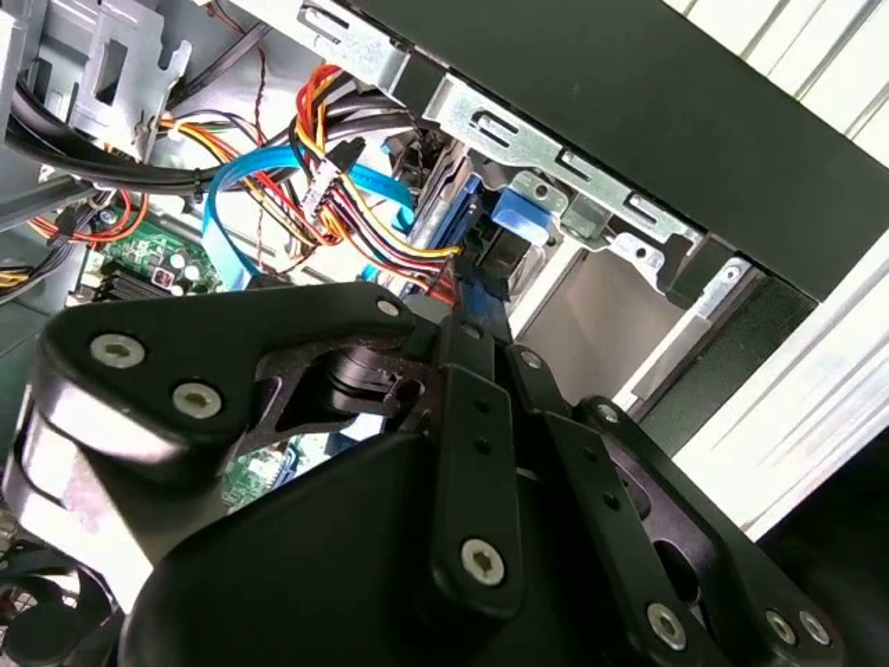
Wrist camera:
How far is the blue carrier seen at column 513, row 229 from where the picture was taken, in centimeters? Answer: 16.0 centimeters.
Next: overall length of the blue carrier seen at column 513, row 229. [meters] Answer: 0.019 meters.
